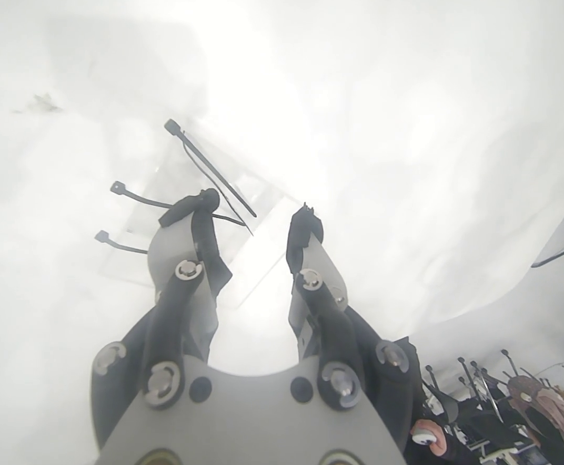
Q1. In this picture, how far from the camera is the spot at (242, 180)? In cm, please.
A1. About 16.2 cm.

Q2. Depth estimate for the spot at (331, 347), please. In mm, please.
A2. I'd estimate 72 mm.

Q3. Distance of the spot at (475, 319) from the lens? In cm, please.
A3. Its depth is about 248.1 cm.

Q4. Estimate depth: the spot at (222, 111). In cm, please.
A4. It's roughly 13.3 cm from the lens.

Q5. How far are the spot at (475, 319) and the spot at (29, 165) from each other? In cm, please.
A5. Somewhere around 316.9 cm.

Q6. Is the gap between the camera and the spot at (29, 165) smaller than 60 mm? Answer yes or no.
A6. No.

